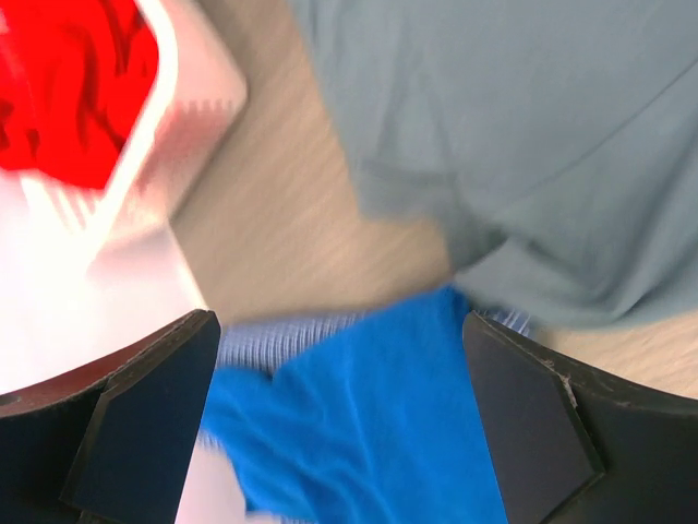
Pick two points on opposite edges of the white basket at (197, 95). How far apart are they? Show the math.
True size ≈ 25.4 cm
Edges: (59, 250), (209, 24)
Size in pixels = √((209 - 59)² + (250 - 24)²) = 271 px
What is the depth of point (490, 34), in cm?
25.0
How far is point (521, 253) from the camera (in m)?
0.254
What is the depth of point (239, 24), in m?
0.369
